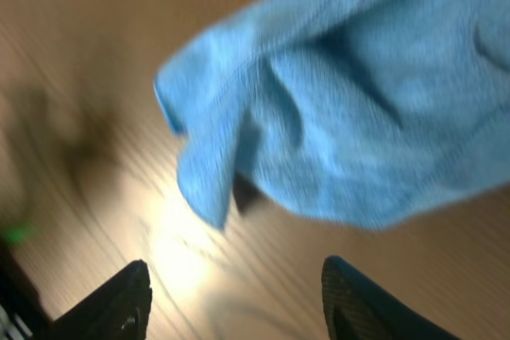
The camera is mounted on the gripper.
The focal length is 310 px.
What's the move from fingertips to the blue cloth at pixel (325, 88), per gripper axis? To bring the fingertips to the blue cloth at pixel (325, 88), the gripper must move 2.4 inches to the right, 1.5 inches up and 5.0 inches forward.
